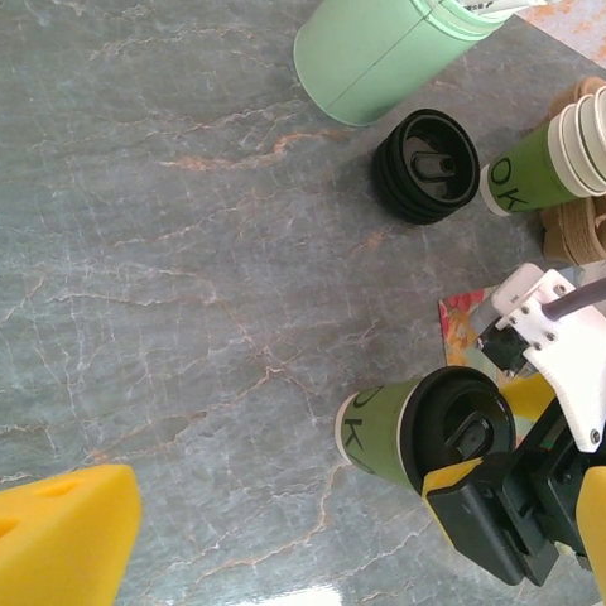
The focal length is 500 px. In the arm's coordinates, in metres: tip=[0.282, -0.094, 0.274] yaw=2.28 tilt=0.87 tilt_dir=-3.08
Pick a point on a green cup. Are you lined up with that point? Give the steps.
Green cup: pixel (405, 429)
Where the gripper would land if lowered straight down: (113, 435)
Gap right in the picture ≈ 0.145 m
Gap up in the picture ≈ 0.001 m
Picture right, in the arm's axes = (cos(yaw), sin(yaw)) = (cos(2.28), sin(2.28)) = (-0.651, 0.759)
Picture up, in the arm's axes = (-sin(yaw), cos(yaw)) = (-0.759, -0.651)
Move = gap right × picture right + gap up × picture up = 0.145 × (-0.651, 0.759) + 0.001 × (-0.759, -0.651) = (-0.095, 0.109) m
Target = tip + move = (0.282, -0.094) + (-0.095, 0.109) = (0.187, 0.015) m
Length of the move = √((-0.095)² + 0.109²) = 0.145 m
Lined up (within 0.02 m)? 0.145 ≥ 0.02, so no
